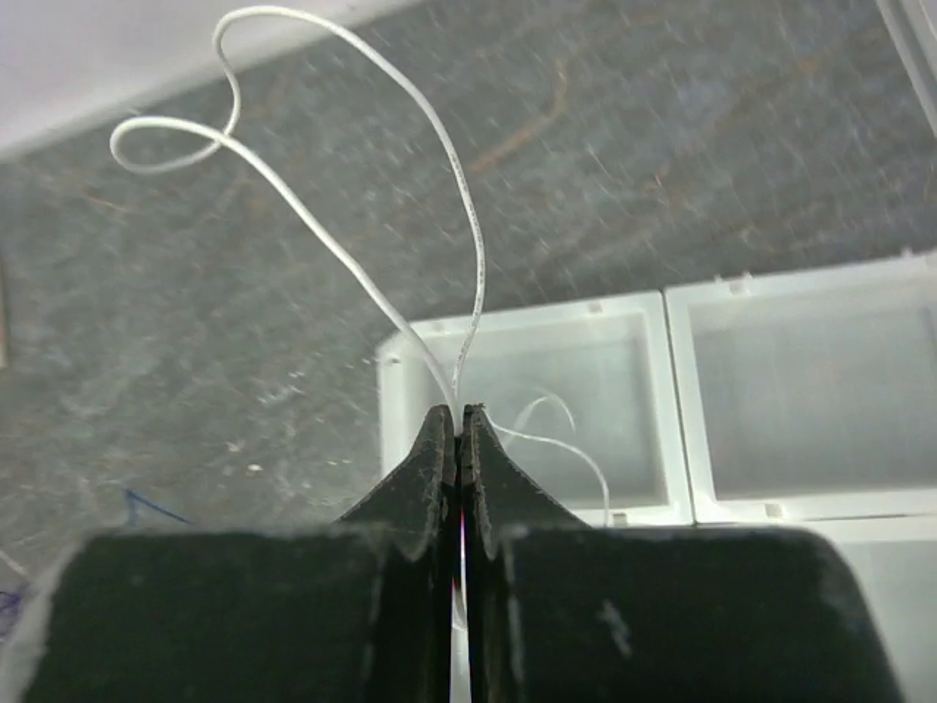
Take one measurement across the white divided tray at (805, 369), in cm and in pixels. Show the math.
True size: about 11.9 cm
Edges: (801, 272), (814, 518)
Size in the image = sqrt((814 - 801)^2 + (518 - 272)^2) = 246 px
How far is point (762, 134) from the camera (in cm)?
38.2
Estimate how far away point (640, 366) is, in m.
0.367
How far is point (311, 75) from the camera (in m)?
0.485
